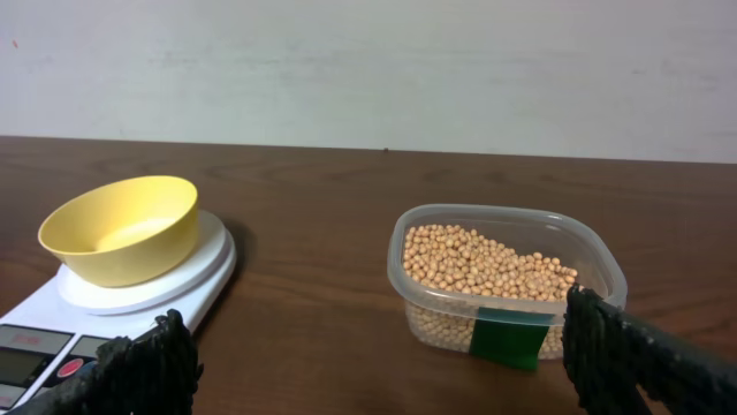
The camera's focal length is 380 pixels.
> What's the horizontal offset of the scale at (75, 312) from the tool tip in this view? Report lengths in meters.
left by 0.234 m
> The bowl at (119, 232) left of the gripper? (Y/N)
Y
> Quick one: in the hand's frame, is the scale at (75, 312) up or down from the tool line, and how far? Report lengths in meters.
down by 0.131 m
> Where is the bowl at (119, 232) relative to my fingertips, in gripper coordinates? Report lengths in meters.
left by 0.235 m, down by 0.098 m, forward by 0.236 m
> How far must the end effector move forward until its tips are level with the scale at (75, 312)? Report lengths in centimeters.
16.1 cm
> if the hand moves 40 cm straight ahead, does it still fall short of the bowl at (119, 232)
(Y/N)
N
